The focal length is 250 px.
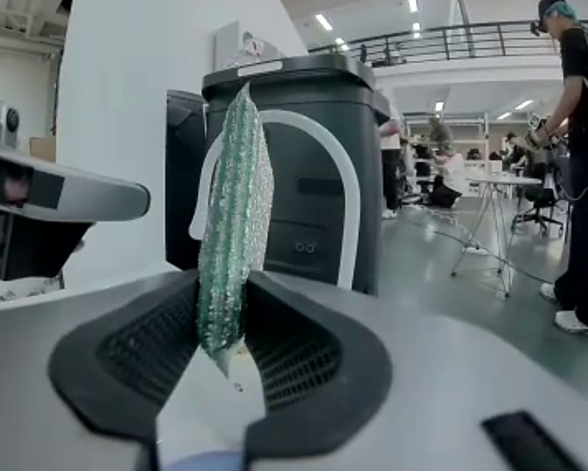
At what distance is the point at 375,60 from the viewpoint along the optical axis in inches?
191.62

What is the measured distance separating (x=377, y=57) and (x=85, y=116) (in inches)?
250.41

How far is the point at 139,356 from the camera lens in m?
0.07

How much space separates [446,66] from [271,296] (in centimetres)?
621.1

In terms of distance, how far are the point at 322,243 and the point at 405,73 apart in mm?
5679

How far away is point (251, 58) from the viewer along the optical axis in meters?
0.58

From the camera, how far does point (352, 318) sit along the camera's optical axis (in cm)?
8.2

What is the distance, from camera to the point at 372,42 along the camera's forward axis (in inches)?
183.46

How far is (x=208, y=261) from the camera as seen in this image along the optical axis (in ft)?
0.34

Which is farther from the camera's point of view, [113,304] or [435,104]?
[435,104]

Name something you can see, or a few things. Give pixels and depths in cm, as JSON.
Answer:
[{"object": "scrubber", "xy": [237, 212], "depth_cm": 10.6}]

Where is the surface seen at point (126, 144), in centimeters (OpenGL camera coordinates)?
(-38.4, 19.2, -45.9)

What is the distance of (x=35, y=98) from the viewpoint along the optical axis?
180.1 cm

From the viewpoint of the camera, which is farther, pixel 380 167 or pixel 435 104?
pixel 435 104

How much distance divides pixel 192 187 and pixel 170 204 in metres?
0.12

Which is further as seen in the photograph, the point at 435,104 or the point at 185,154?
the point at 435,104

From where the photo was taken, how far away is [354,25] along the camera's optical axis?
175.94 inches

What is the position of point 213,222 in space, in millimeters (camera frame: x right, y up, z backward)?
(-34, 5, -104)
